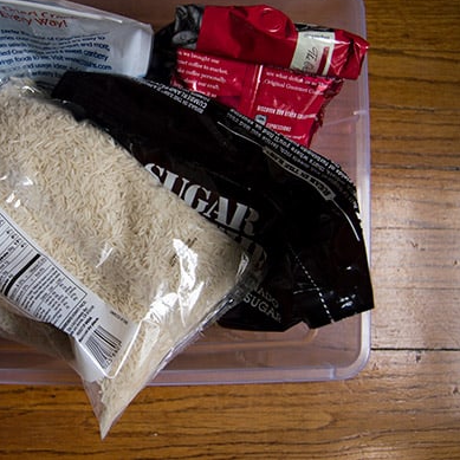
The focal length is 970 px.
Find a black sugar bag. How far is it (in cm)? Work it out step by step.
Pixel: (243, 194)
Edge pixels: (67, 73), (373, 305)
Size in the image = √((373 − 67)² + (305 − 73)²) = 384 px
Physical size ≈ 25.6 cm
Distance from the camera = focal length × physical size / size in the image = 970 × 25.6 / 384 = 64.7 cm
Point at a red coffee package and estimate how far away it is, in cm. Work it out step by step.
Pixel: (279, 41)
Edge pixels: (201, 25), (362, 58)
Size in the image = √((362 − 201)² + (58 − 25)²) = 164 px
Physical size ≈ 11.5 cm
Distance from the camera = focal length × physical size / size in the image = 970 × 11.5 / 164 = 68.0 cm
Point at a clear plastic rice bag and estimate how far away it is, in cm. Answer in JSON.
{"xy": [45, 233], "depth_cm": 63.4}
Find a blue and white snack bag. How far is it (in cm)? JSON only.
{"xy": [8, 31], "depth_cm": 67.8}
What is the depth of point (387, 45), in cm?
76.0
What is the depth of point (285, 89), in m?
0.687
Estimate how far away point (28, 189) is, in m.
0.636
